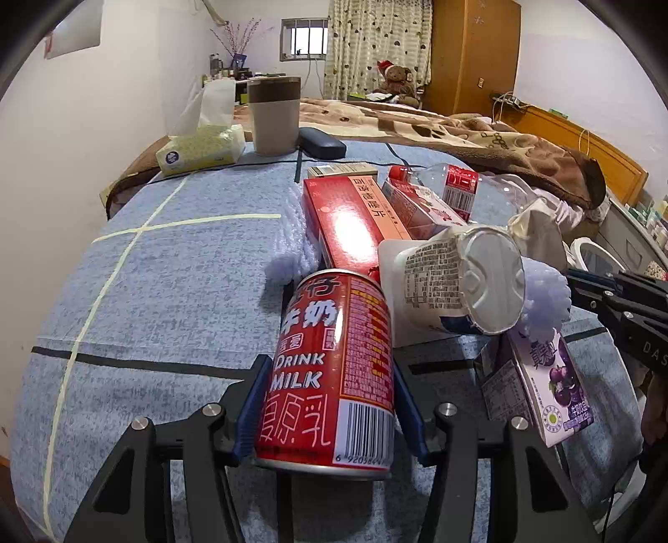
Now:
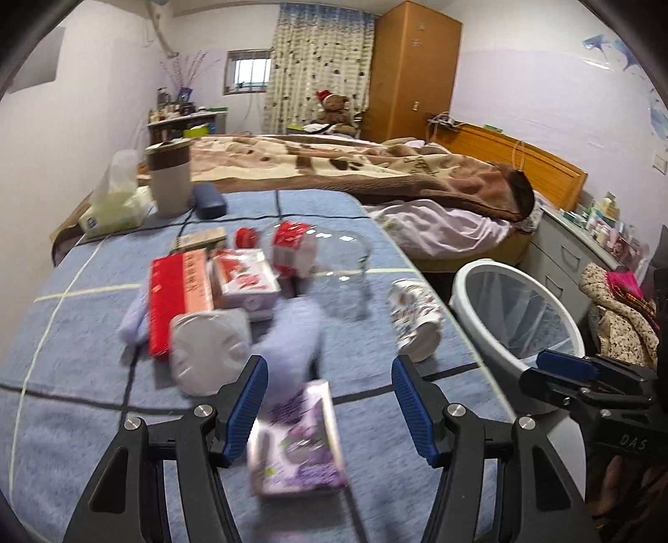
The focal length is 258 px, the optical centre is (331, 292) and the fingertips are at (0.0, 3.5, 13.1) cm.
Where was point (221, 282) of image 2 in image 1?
[419, 210]
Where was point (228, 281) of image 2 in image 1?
[428, 211]
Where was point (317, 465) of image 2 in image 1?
[577, 404]
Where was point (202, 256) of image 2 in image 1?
[373, 182]
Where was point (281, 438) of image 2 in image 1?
[548, 381]
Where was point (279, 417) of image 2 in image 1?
[538, 359]
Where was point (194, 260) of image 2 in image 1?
[365, 184]
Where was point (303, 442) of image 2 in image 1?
[563, 383]
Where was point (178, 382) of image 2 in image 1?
[473, 314]
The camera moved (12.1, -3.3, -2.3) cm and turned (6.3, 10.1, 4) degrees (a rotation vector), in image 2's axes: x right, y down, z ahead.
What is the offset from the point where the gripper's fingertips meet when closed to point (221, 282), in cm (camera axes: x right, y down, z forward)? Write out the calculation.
Match in image 1: (419, 210)
Lens distortion: too large to triangulate
Depth by eye ~ 20.2 cm
Right of the camera ~ -9.2 cm
Down from the camera ~ -0.9 cm
From the fingertips = (right, down, depth) - fingertips = (-9.2, -0.9, 20.2) - (0.0, 3.5, 13.1) = (-9.2, -4.4, 7.1) cm
Between the fingers? no
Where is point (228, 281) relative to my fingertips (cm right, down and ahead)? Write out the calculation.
Match in image 1: (428, 211)
Lens distortion: too large to triangulate
Depth by eye ~ 20.5 cm
Right of the camera ~ -8.6 cm
Down from the camera ~ -0.9 cm
From the fingertips = (right, down, depth) - fingertips = (-8.6, -0.9, 20.5) - (0.0, 3.5, 13.1) = (-8.6, -4.4, 7.4) cm
Between the fingers? no
